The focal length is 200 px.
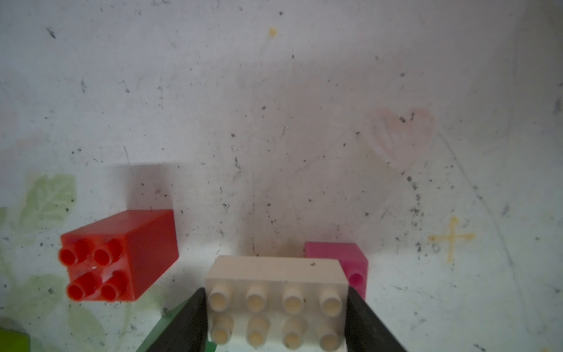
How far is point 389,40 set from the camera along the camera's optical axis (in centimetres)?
10.1

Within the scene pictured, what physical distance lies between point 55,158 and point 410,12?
220 mm

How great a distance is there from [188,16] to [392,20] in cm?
10.7

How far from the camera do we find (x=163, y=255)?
11.6 cm

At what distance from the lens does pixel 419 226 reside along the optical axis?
116 mm

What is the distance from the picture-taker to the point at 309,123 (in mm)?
111

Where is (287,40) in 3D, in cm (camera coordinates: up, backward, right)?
(7.1, -10.5, 0.6)

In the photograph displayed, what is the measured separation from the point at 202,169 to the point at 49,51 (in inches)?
4.27

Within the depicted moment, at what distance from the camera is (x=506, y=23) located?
0.318ft

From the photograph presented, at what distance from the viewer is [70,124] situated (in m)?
0.121

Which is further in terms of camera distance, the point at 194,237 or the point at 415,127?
the point at 194,237

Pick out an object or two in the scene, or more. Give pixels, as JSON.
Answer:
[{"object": "white brick", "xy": [275, 272]}, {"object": "small glossy pink brick", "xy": [341, 258]}]

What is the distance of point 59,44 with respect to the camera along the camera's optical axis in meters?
0.114

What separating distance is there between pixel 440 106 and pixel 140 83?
0.549ft

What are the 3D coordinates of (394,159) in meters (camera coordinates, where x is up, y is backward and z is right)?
(0.013, -0.111, 0.067)

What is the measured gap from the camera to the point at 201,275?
13.2 centimetres

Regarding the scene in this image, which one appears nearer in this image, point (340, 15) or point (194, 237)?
point (340, 15)
